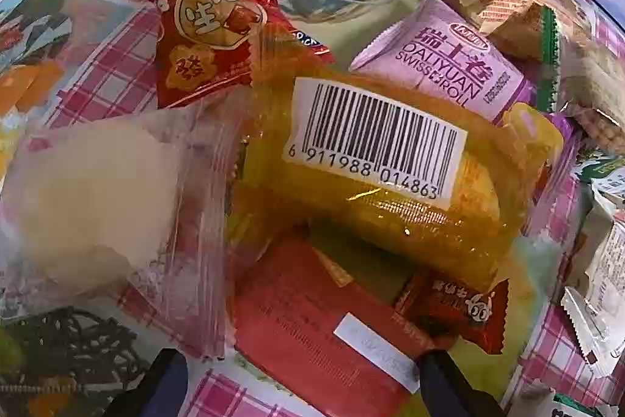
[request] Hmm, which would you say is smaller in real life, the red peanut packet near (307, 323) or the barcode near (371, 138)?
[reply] the barcode
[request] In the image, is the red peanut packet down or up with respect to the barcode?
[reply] down
